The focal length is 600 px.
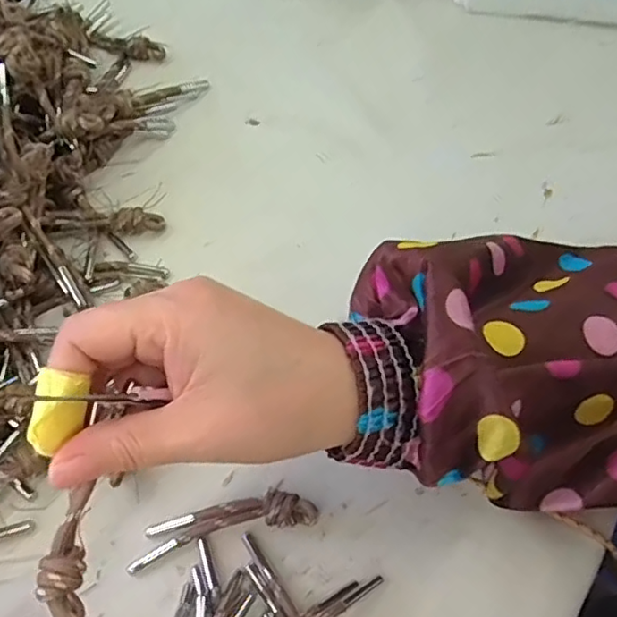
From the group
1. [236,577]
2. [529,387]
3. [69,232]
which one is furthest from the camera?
[69,232]

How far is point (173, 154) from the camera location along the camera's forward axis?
1.370 feet

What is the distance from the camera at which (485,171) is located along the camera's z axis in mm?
415

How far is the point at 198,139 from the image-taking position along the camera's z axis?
1.399ft

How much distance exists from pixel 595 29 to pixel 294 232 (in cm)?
31.7

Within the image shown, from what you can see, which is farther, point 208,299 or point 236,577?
point 236,577

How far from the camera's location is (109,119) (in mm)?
390

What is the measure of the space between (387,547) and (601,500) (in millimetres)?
97

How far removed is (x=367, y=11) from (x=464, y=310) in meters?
0.373

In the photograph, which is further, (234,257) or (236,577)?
(234,257)

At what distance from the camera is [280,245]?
384 millimetres

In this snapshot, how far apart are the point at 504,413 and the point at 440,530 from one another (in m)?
0.104

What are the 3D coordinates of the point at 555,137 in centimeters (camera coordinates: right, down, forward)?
(17.3, -12.0, 42.1)

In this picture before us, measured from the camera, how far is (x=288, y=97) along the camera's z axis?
0.449 metres

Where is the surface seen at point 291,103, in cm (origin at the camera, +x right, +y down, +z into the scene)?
(-1.2, -15.2, 44.6)

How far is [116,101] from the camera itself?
393mm

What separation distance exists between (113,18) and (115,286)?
0.812 feet

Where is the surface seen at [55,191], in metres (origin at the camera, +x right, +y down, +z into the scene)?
(-0.159, -0.073, 0.378)

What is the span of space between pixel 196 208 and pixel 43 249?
0.329ft

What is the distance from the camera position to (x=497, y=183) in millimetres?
408

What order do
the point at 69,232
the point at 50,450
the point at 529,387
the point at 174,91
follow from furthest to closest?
the point at 174,91 > the point at 69,232 > the point at 529,387 > the point at 50,450

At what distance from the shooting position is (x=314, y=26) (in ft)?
1.599

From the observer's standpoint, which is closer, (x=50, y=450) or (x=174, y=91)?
(x=50, y=450)
